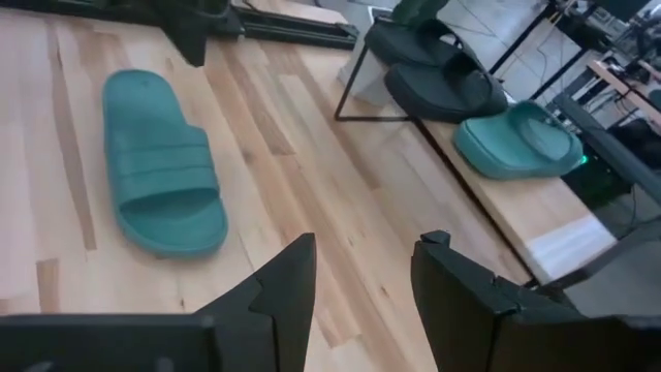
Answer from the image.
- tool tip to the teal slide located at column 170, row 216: 0.28 m
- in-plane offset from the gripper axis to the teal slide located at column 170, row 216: 0.17 m left; 0.09 m down
